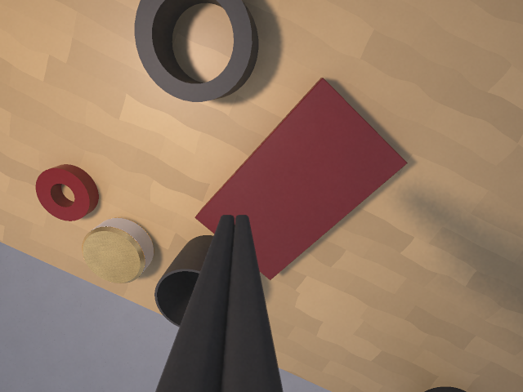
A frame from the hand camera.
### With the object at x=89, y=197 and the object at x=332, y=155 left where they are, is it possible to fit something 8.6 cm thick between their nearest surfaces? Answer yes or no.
yes

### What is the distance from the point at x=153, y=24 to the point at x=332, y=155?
21.0 cm

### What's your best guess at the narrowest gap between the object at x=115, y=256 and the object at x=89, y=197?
2.0 cm

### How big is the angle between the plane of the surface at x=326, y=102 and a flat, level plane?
0 degrees

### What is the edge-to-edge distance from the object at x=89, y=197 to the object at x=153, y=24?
16.7 cm

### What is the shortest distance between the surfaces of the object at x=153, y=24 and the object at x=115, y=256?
18.3 cm

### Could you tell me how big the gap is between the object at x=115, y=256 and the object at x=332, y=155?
8.5 cm

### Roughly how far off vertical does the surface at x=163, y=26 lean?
0 degrees

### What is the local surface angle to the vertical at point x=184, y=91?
90 degrees

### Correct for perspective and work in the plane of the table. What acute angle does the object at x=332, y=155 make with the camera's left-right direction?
48 degrees

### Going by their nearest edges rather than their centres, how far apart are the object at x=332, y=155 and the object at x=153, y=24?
5.6 cm

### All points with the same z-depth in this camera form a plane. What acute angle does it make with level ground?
22 degrees

